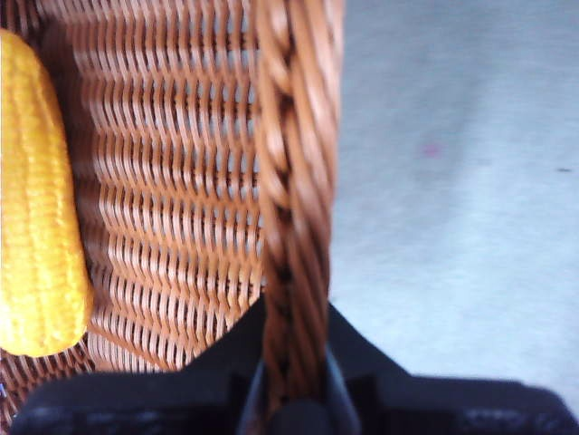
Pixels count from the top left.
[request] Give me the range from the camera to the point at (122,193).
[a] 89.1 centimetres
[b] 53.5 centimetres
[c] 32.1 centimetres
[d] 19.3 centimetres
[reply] [d] 19.3 centimetres
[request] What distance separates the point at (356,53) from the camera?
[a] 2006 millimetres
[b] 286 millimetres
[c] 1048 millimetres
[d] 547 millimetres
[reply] [b] 286 millimetres
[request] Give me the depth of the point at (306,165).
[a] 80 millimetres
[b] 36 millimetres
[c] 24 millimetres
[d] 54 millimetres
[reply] [a] 80 millimetres
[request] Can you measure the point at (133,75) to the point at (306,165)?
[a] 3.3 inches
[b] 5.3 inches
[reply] [b] 5.3 inches
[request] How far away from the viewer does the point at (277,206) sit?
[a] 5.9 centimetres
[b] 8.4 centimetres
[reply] [b] 8.4 centimetres
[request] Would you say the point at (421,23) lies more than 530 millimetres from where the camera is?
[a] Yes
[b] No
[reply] [b] No
